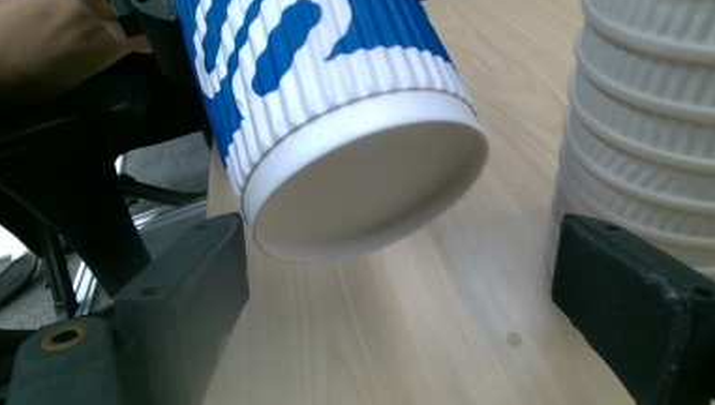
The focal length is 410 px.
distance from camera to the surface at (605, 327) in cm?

8.0 cm

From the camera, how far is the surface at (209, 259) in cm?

7.7 cm

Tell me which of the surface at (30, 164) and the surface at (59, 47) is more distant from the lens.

The surface at (30, 164)

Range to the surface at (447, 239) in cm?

22.2 cm

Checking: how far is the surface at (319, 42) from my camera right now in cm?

9.2 cm

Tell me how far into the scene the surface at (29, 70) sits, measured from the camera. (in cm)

31.6 cm

